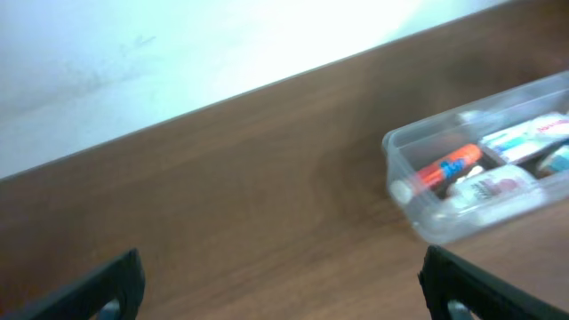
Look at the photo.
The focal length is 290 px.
Question: Q: how far are the fingertips from the container at x=389, y=141? Roughly is fine.
Answer: 30cm

